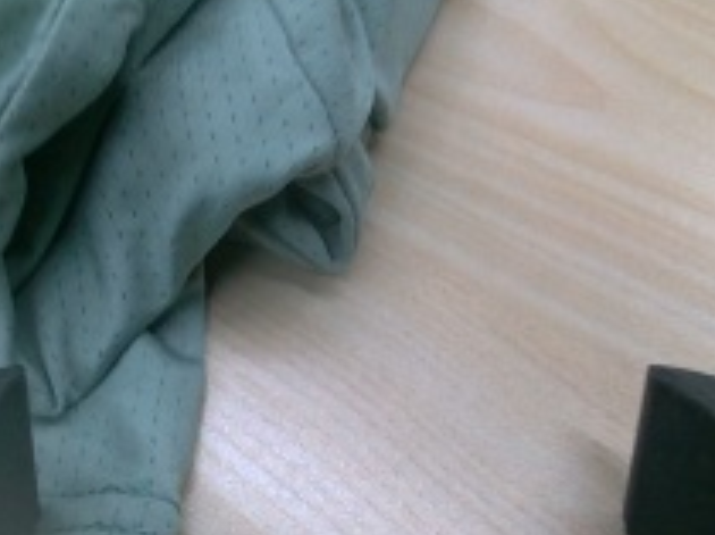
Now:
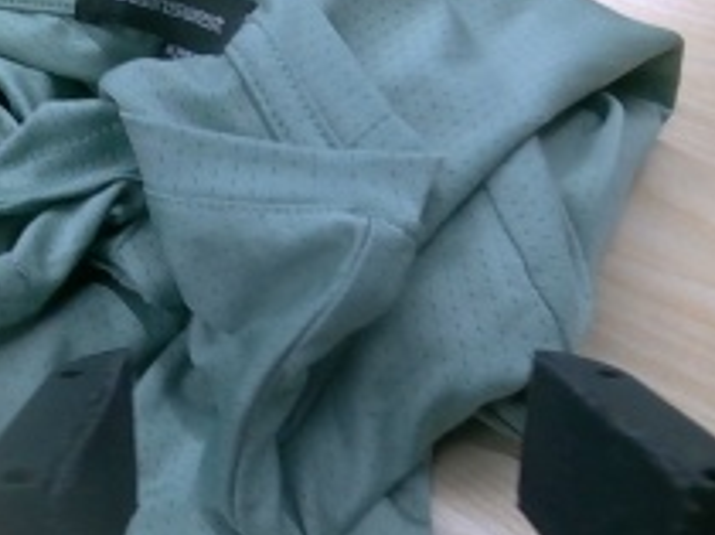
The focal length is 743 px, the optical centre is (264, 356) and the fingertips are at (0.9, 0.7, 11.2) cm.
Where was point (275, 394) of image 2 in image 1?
out of view
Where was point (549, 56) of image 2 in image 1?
out of view
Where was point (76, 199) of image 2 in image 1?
out of view
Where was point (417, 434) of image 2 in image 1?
[173, 254]
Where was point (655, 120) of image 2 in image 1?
out of view
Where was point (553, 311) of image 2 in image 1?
[319, 93]
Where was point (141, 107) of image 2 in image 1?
out of view
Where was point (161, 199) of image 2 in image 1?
out of view
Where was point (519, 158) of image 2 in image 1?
out of view
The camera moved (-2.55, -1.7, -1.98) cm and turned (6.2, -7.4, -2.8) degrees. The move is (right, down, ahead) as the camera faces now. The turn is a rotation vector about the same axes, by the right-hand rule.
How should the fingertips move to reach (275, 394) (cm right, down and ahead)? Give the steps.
Match in image 1: out of view, so can't triangulate
Estimated depth ≈ 12.3 cm
Right of the camera = (x − centre x) × depth ÷ focal length = (275 − 264) × 12.3 ÷ 743 = 0.2 cm
Down from the camera = (y − centre y) × depth ÷ focal length = (394 − 356) × 12.3 ÷ 743 = 0.6 cm
From the fingertips = (right, down, depth) − fingertips = (0.2, 0.6, 12.3) − (0.9, 0.7, 11.2) = (-0.7, -0.1, 1.1) cm
Between the fingers? maybe
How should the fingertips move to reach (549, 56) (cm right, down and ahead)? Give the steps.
Match in image 1: out of view, so can't triangulate
Estimated depth ≈ 15.1 cm
Right of the camera = (x − centre x) × depth ÷ focal length = (549 − 264) × 15.1 ÷ 743 = 5.8 cm
Down from the camera = (y − centre y) × depth ÷ focal length = (56 − 356) × 15.1 ÷ 743 = -6.1 cm
From the fingertips = (right, down, depth) − fingertips = (5.8, -6.1, 15.1) − (0.9, 0.7, 11.2) = (4.9, -6.8, 3.9) cm
Between the fingers? no
